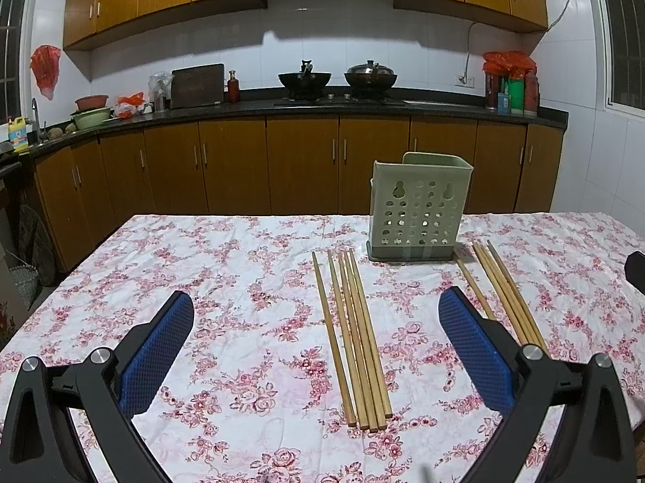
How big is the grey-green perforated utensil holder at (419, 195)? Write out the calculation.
Actual span: about 15.6 cm
Edges: (416, 261), (423, 153)
Span in the image = sqrt((423 - 416)^2 + (261 - 153)^2) = 108 px
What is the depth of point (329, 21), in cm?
175.5
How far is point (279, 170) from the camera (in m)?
1.583
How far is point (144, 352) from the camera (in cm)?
7.3
